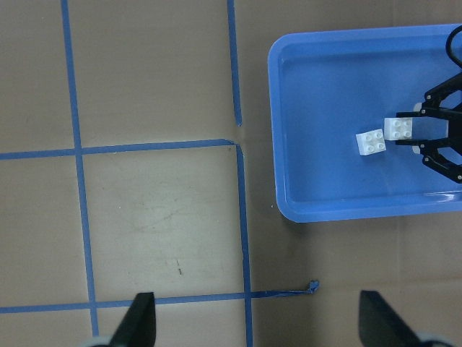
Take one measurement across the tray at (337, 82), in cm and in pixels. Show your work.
Real size ≈ 26.5 cm
Opposite edges: (361, 30), (373, 217)
Apparent size = √((373 - 361)² + (217 - 30)²) = 187 px
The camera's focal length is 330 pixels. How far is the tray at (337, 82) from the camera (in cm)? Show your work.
Depth = focal length · real size / apparent size = 330 · 26.5 / 187 = 46.8 cm
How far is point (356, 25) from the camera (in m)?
0.49
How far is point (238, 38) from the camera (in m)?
0.49
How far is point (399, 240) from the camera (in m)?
0.52
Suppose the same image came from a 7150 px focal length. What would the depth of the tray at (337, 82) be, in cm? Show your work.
Depth = focal length · real size / apparent size = 7150 · 26.5 / 187 = 1013.2 cm
